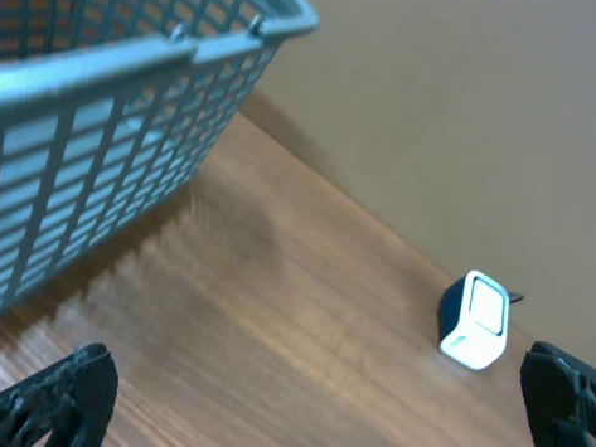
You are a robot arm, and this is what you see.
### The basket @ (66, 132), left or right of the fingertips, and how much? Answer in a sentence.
I need to move sideways to line up with the basket, and the move is 0.128 metres to the left.

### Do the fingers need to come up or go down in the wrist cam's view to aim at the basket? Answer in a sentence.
For pointing at the basket, the required shift in the wrist image is up.

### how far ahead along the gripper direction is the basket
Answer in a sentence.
Depth-wise, along the approach, the basket lies in front of the fingers by 0.132 metres.

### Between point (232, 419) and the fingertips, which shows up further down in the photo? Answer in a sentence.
In the photo, point (232, 419) appears further down.

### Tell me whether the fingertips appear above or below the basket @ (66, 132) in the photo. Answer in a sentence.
The fingertips appear below the basket @ (66, 132) in the photo.

